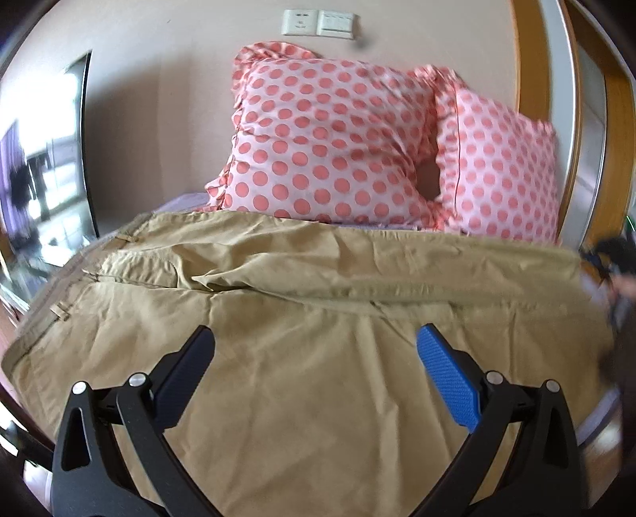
Estimate how far the spot at pixel (302, 432) lies from the spot at pixel (273, 229) in the physical scene.
282 millimeters
How far from the spot at pixel (310, 154) is the spot at pixel (268, 346)?
345 millimeters
What's the depth of the spot at pixel (268, 346) in this frame?
195 millimeters
What's the distance to the spot at pixel (318, 391) from the camera position?
164 millimeters
From the camera's viewpoint, is the spot at pixel (302, 432) closer in than the spot at pixel (207, 374)?
yes
Nearer to camera: the spot at pixel (246, 96), or the spot at pixel (273, 229)?
the spot at pixel (273, 229)
distance from camera to the spot at pixel (310, 154)?
412 millimeters
